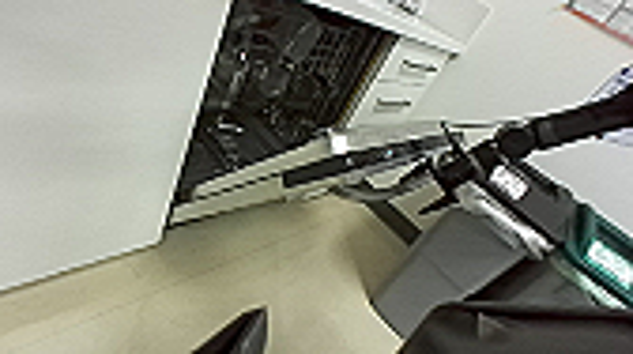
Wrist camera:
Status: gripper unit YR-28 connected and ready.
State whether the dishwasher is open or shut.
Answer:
The dishwasher is open, with its door folded down.
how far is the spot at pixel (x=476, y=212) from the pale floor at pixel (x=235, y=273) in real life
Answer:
77.6 cm
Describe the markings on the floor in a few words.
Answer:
Faint straight lines, like plank seams
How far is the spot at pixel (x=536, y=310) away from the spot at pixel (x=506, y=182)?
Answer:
72.0 cm
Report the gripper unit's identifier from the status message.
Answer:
The gripper unit's identifier is YR-28.
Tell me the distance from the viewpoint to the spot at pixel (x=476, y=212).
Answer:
89.7 cm
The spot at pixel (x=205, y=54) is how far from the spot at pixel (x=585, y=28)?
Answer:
130.8 cm
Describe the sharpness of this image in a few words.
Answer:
Blurry and low resolution
